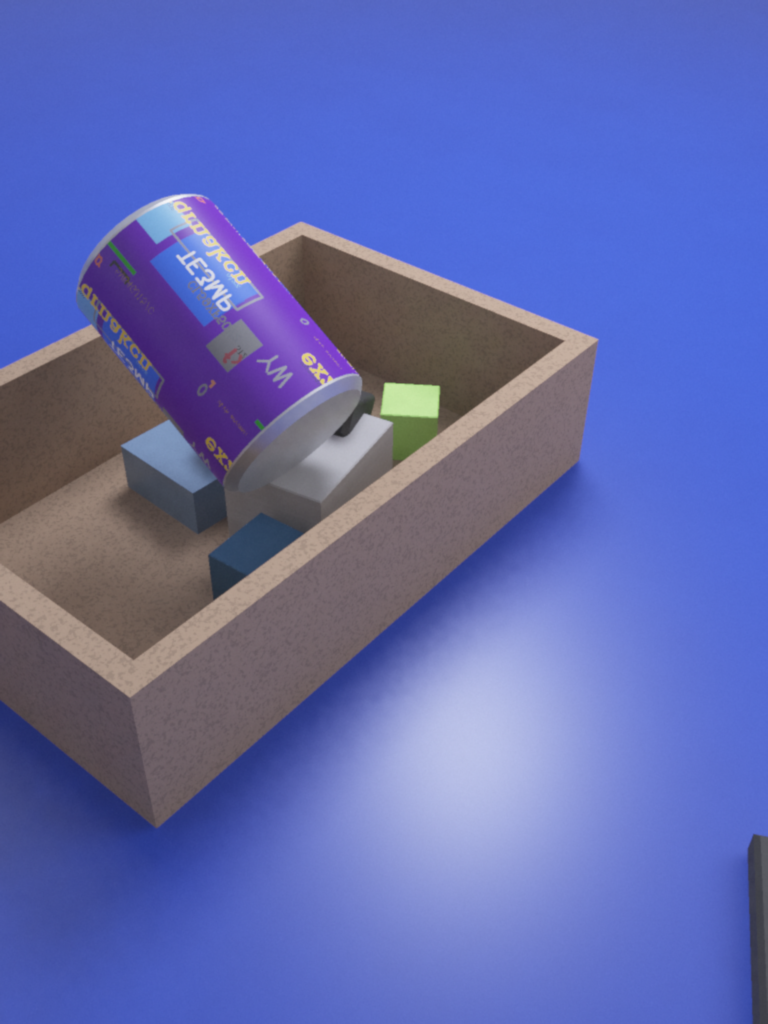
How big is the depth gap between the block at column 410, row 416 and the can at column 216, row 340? ~13.3cm
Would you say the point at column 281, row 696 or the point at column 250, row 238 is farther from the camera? the point at column 250, row 238
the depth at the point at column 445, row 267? ~76.1cm
